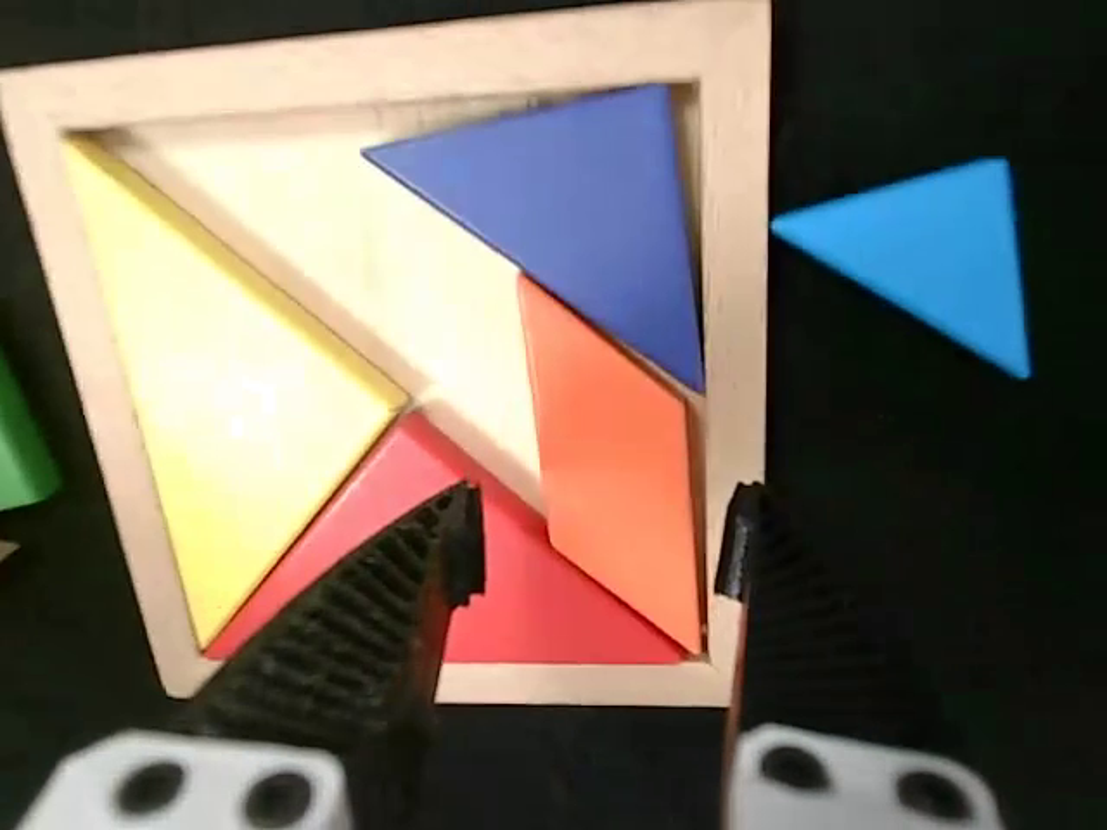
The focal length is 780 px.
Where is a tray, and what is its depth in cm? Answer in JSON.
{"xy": [381, 61], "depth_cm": 12.2}
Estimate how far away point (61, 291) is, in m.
0.142
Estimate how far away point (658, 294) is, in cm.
12.4
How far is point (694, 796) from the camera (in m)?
0.167
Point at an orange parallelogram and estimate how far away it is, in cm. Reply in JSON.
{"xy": [614, 450], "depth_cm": 13.8}
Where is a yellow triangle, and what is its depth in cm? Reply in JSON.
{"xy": [225, 398], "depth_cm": 14.6}
